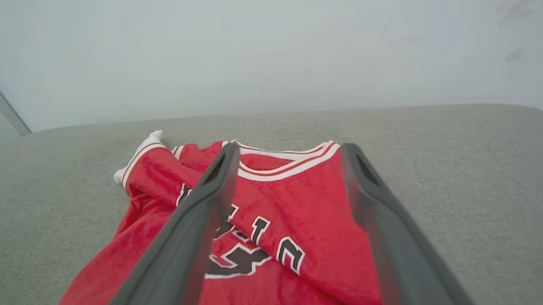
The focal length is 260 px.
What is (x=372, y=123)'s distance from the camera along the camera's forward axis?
0.372 meters

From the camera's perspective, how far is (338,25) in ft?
1.644

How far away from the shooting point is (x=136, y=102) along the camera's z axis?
715mm

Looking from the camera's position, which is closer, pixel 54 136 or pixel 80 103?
pixel 54 136

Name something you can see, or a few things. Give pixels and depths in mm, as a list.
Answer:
- garment (288,222): 224 mm

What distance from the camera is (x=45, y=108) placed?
2.630 feet

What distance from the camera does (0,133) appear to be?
810 millimetres

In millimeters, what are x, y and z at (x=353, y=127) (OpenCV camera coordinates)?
(121, -38, 372)

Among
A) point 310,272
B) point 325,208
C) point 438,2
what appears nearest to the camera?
point 310,272

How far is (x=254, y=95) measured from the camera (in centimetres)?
63.1

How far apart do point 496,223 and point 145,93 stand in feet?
2.472

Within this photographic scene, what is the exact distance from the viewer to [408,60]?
51.3cm

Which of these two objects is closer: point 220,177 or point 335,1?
point 220,177

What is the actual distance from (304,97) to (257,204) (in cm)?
42.2

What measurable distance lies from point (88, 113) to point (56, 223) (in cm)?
59.2

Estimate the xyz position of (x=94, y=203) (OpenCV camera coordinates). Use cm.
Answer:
(-21.7, 6.2, 32.2)

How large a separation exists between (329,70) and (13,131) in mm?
1030

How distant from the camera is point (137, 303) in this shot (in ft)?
0.183
